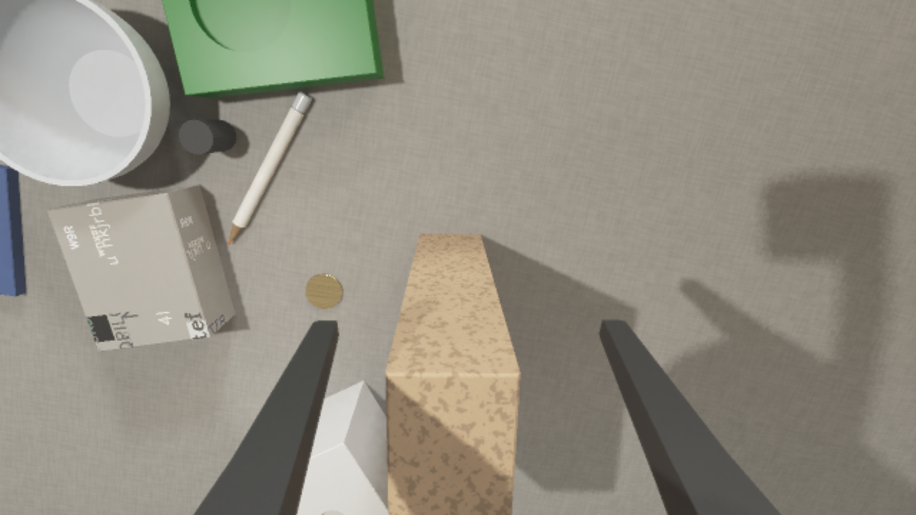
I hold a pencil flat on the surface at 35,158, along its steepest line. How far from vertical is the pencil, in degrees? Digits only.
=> 9
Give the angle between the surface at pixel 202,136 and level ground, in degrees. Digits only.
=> 1
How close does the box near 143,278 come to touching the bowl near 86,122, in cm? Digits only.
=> 1.1
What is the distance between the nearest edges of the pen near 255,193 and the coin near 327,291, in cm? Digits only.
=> 5.1
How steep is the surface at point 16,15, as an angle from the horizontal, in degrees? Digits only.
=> 78
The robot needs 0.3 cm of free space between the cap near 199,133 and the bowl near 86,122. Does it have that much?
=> Yes.
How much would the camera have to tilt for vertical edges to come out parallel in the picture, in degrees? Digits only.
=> 74
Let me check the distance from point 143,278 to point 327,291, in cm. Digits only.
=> 10.3
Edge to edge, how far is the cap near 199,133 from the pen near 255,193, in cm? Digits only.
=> 2.0
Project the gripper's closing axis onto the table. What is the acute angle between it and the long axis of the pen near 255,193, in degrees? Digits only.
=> 59
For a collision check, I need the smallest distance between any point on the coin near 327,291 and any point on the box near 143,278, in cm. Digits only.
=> 4.9
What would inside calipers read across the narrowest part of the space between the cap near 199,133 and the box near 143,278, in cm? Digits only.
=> 2.4
